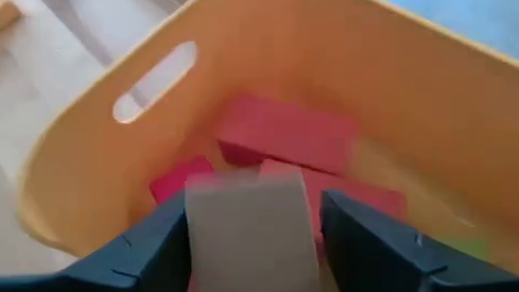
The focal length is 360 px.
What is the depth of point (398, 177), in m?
0.178
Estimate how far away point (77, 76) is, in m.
0.248
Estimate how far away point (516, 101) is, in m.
0.118
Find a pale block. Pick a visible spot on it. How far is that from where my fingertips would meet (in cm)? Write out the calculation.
Where the fingertips would meet: pixel (263, 202), depth: about 10.9 cm
Pale block: pixel (252, 232), depth: about 8.7 cm
Forward = object depth - fingertip depth = 8.7 - 10.9 = -2.2 cm
Right of the fingertips: about -0.5 cm
Down from the fingertips: about 0.4 cm
Total distance = sqrt(forward^2 + right^2 + down^2) = sqrt((-2.2)^2 + (-0.5)^2 + 0.4^2) = 2.3 cm
